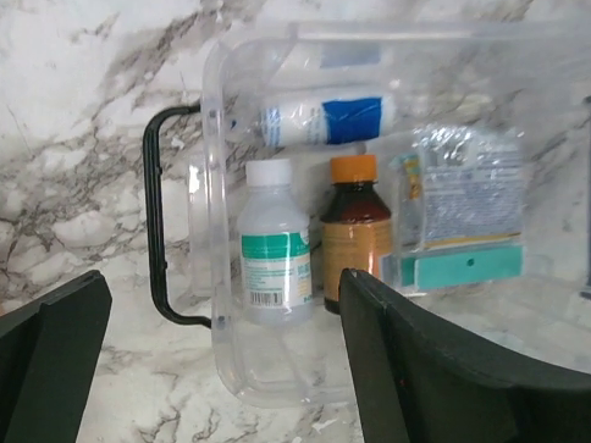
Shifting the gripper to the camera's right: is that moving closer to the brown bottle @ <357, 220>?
Yes
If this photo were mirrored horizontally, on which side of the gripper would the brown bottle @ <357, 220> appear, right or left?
Left
